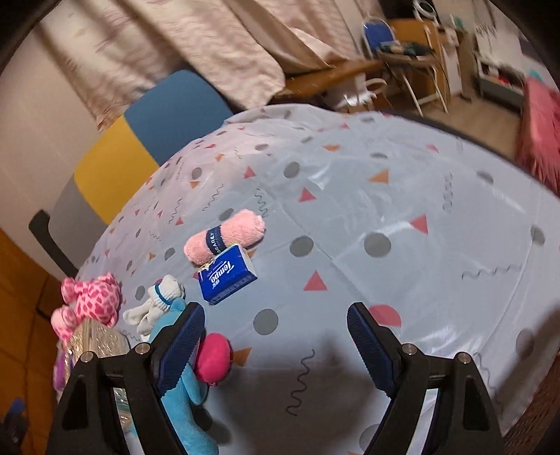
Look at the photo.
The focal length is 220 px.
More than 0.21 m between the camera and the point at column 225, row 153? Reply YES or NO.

YES

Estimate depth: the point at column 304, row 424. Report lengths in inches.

5.6

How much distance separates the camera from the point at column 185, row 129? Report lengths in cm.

72.8

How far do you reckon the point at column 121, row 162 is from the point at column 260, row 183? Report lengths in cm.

74.1

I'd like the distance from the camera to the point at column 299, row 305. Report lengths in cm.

22.3

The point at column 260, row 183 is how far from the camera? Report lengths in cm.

36.6

